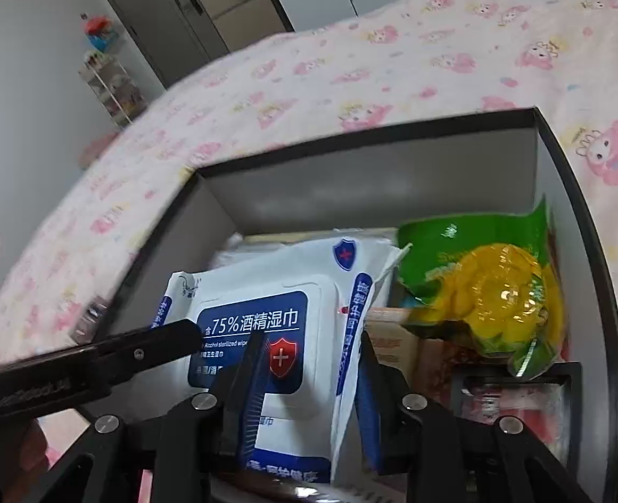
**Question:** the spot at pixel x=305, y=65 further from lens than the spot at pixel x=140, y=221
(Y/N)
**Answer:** Y

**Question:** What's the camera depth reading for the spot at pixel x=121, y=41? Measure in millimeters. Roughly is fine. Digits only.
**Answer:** 2116

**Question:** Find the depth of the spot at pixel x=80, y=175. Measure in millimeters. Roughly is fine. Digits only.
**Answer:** 1990

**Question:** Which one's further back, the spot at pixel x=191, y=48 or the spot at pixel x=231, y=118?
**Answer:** spot at pixel x=191, y=48

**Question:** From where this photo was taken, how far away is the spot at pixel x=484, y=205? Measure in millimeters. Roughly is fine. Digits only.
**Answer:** 230

